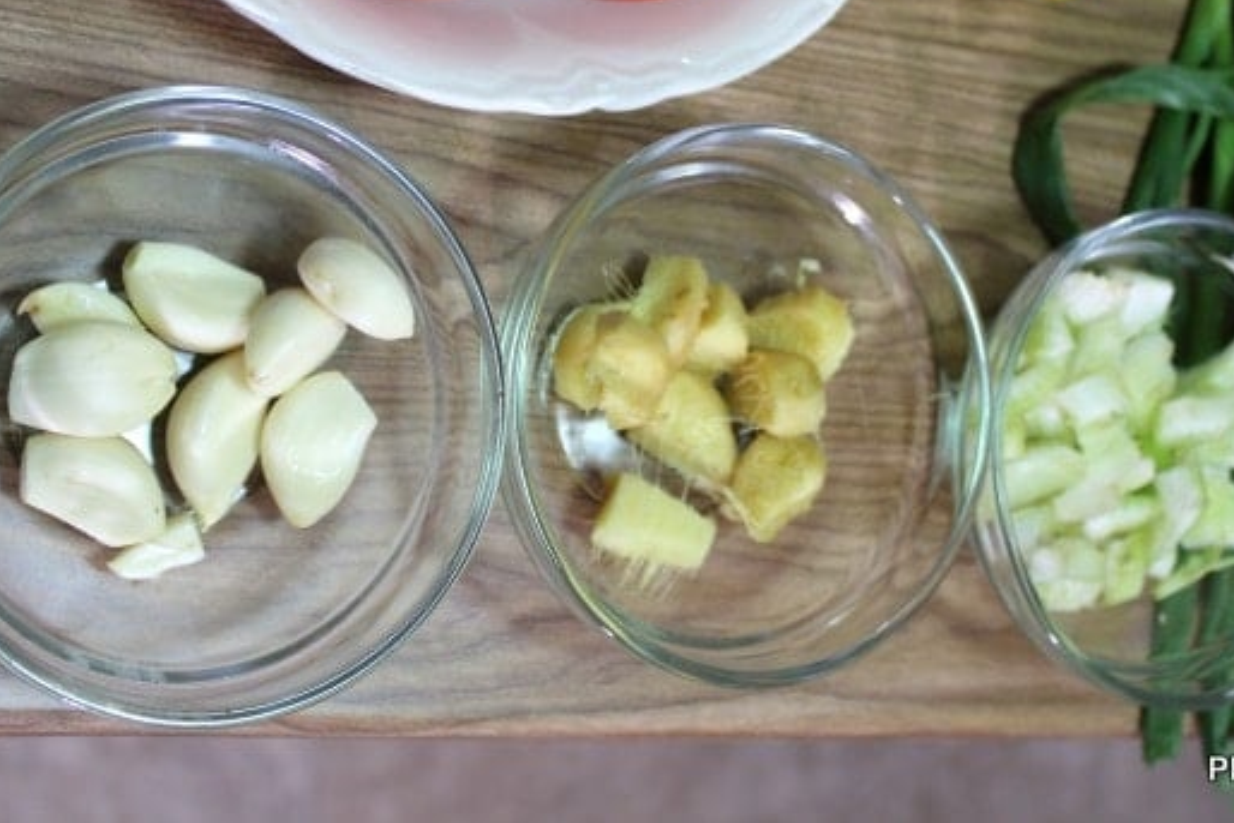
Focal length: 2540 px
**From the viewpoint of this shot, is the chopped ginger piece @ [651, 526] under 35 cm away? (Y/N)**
N

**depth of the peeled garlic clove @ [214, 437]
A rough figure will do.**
46 cm

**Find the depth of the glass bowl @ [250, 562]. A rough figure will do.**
47 cm

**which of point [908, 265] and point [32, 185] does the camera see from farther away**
point [908, 265]

